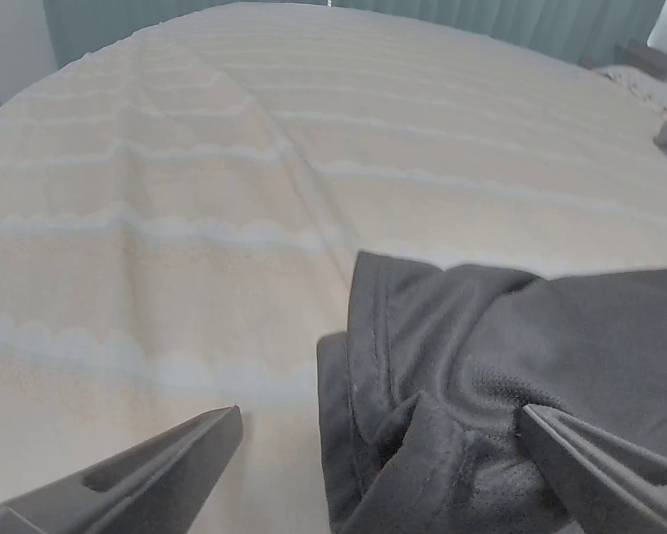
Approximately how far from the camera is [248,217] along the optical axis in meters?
0.174

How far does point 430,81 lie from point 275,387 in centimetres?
41.2

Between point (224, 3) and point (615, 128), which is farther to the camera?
point (224, 3)

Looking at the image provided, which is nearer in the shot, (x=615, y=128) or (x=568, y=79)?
(x=615, y=128)

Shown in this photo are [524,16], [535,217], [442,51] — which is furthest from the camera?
[524,16]

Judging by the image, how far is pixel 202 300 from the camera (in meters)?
0.138

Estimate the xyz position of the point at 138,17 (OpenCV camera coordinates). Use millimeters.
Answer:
(-1069, -1279, 1213)

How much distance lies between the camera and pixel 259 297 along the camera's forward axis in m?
0.142

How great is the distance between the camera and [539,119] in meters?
0.328

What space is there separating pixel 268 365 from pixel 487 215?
16.7 centimetres

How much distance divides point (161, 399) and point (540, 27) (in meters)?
1.877

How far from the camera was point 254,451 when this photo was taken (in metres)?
0.101

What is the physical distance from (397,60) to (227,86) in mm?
272

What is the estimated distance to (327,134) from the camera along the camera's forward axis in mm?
240

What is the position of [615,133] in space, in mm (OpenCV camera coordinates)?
(466, -228, 361)

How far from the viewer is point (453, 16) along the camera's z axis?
1085 millimetres

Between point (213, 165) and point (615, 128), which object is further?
point (615, 128)

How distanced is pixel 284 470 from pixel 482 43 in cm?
101.3

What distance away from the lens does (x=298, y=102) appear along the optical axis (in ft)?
0.910

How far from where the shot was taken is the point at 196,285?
0.471 feet

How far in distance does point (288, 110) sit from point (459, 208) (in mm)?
177

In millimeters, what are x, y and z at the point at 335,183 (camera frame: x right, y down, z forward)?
(1, -55, 200)

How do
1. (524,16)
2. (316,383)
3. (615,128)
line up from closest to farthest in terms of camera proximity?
(316,383) < (615,128) < (524,16)
